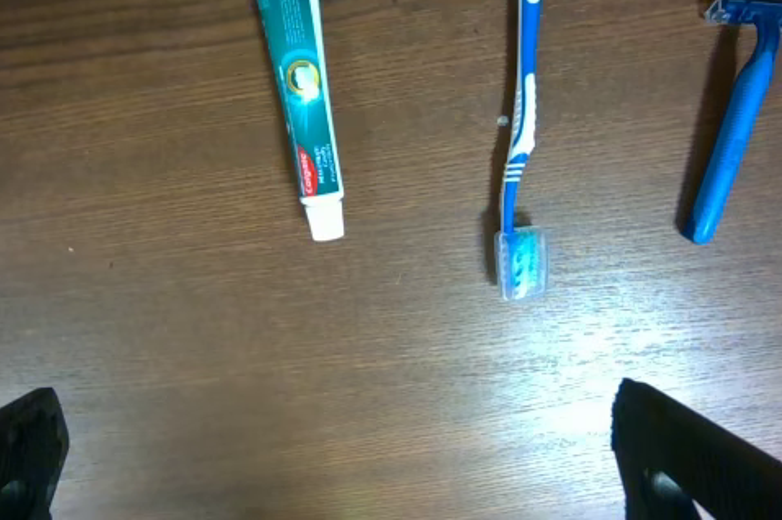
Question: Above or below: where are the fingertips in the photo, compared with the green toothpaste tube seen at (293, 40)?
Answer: Below

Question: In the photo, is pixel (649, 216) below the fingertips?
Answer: No

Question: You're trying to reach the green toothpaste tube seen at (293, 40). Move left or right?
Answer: Left

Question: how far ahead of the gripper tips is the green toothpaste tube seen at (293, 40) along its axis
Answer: Roughly 7.3 inches

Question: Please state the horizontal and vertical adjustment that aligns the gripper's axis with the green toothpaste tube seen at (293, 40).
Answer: 0.5 inches left, then 1.8 inches up

